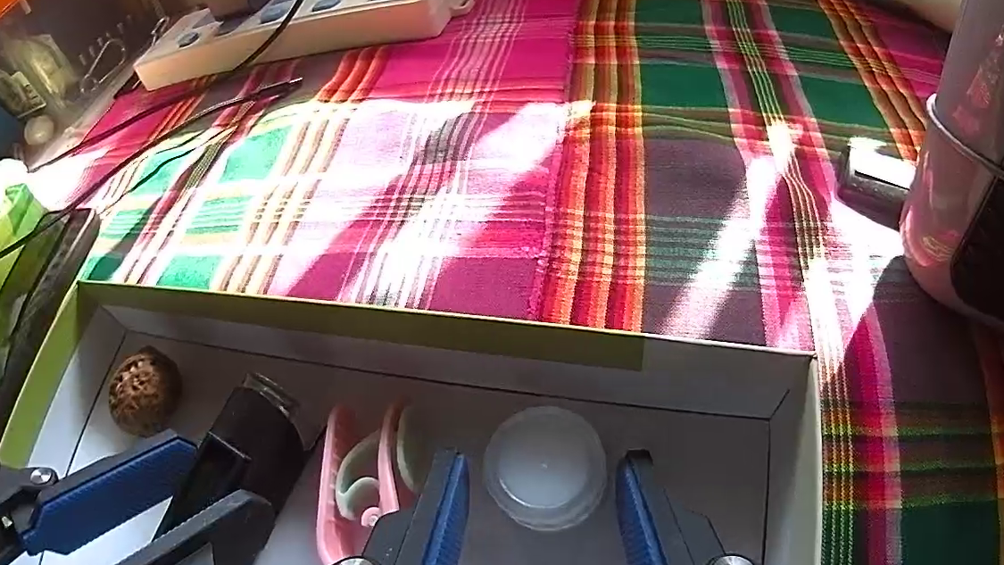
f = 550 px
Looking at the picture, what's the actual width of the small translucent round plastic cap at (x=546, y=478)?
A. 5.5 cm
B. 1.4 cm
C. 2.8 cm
C. 2.8 cm
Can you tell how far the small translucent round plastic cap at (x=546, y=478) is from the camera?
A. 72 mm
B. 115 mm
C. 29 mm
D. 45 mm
B. 115 mm
